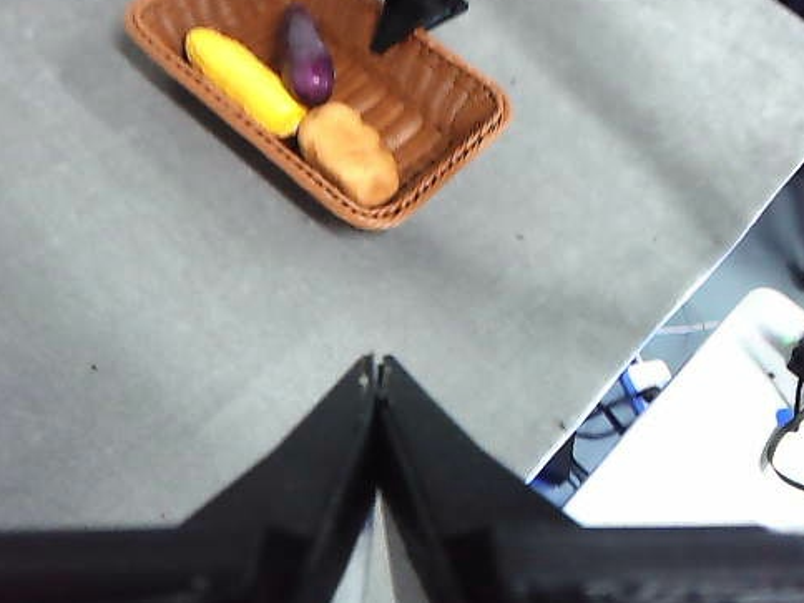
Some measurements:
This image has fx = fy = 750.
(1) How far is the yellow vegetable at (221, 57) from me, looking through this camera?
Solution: The yellow vegetable at (221, 57) sits about 61.4 centimetres away.
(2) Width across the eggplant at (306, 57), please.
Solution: 3.8 centimetres or so.
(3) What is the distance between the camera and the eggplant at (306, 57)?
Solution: Close to 60.6 centimetres.
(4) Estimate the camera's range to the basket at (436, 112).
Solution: It's 66.8 centimetres away.
